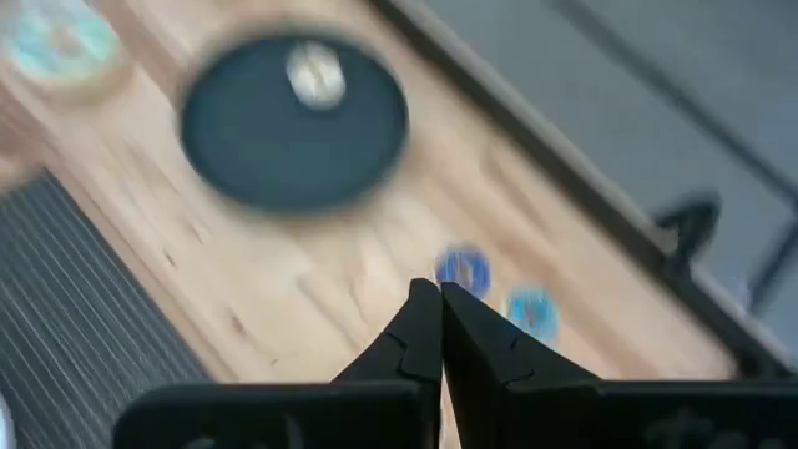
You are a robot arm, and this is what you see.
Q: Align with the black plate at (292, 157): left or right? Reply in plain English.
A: Left, that's it.
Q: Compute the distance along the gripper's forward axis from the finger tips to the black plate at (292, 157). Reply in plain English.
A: Approx. 26.3 centimetres.
